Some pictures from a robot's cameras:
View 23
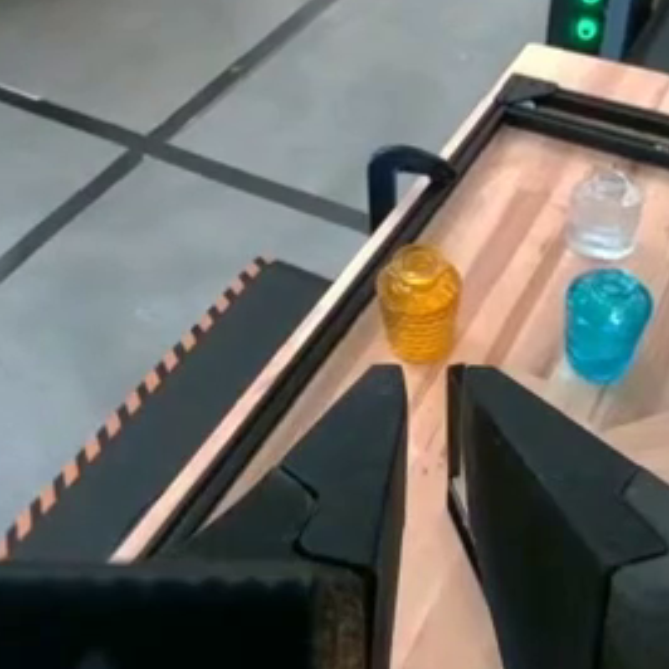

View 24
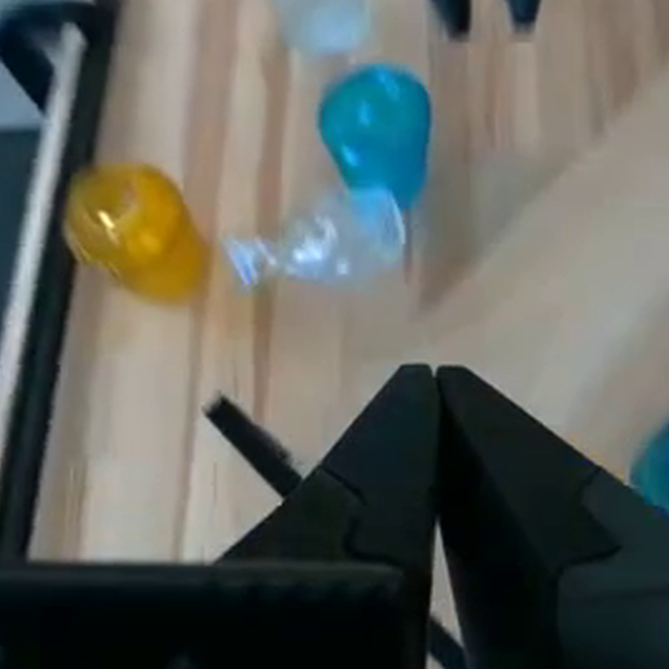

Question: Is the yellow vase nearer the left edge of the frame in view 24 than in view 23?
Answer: Yes.

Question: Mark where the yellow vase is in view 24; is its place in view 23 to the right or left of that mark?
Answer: Right.

